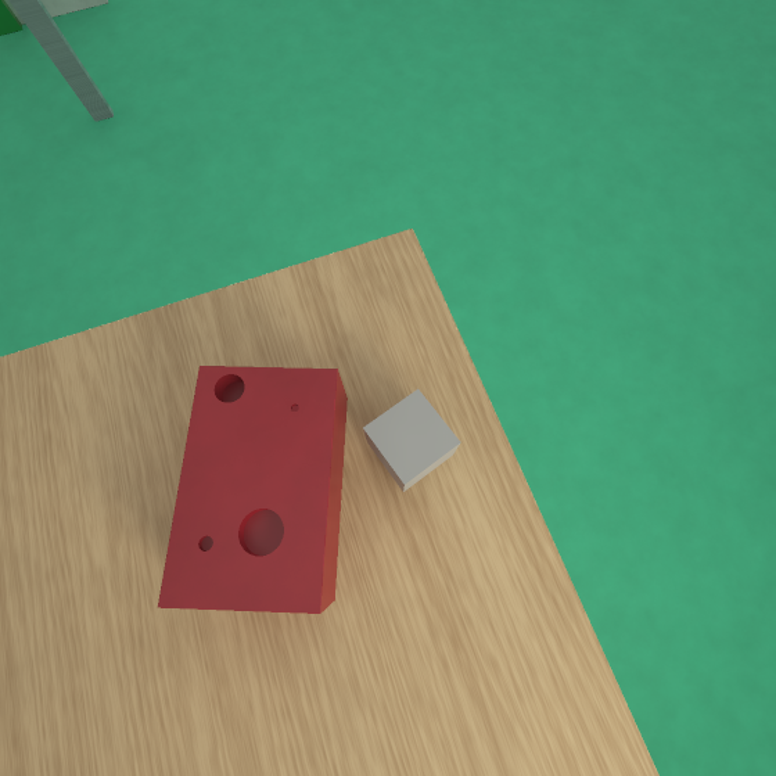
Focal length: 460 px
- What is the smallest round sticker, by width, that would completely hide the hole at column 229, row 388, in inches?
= 1
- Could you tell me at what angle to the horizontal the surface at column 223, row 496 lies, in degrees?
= 0
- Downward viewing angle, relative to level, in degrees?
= 71
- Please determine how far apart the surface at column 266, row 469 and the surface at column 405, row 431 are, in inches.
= 4
